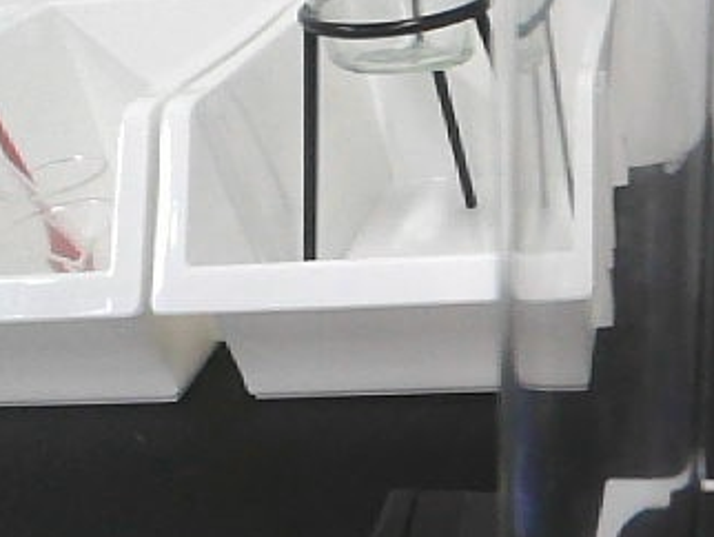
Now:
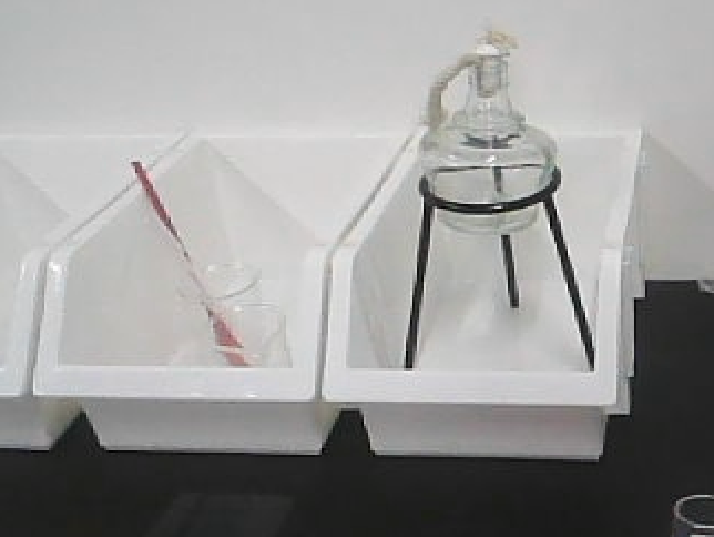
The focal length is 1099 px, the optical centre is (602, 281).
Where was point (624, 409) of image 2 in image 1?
[607, 315]
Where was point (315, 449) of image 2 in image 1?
[169, 395]
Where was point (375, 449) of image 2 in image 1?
[253, 391]
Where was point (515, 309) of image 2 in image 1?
[471, 209]
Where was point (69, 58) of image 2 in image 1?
out of view
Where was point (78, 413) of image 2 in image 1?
out of view
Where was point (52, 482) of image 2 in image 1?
out of view
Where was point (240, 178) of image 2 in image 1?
[105, 58]
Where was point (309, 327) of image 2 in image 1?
[131, 209]
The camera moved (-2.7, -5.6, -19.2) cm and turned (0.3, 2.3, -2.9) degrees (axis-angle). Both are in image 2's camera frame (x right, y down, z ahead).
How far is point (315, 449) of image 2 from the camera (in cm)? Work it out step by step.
In image 1: (169, 395)
Lens distortion: small
Without the rotation = (169, 395) rotated by (-0.3, -2.3, 2.9) degrees = (111, 379)
Disparity in x = 111 - 315 = -204 px
Pixels from centre = 111 - 602 = -491 px
Depth = (focal length · move right - pixels from centre · move ahead) / disparity = (1099 · (-2.7) - (-491) · (-19.2)) / (-204) = (-2967.3 - 9427.2) / (-204) = -12394.5 / (-204) = 60.8 cm
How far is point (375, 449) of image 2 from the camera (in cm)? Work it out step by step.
In image 1: (253, 391)
Lens distortion: small
Without the rotation = (253, 391) rotated by (-0.3, -2.3, 2.9) degrees = (198, 379)
Disparity in x = 198 - 375 = -177 px
Pixels from centre = 198 - 602 = -404 px
Depth = (focal length · move right - pixels from centre · move ahead) / disparity = (1099 · (-2.7) - (-404) · (-19.2)) / (-177) = (-2967.3 - 7756.8) / (-177) = -10724.1 / (-177) = 60.6 cm
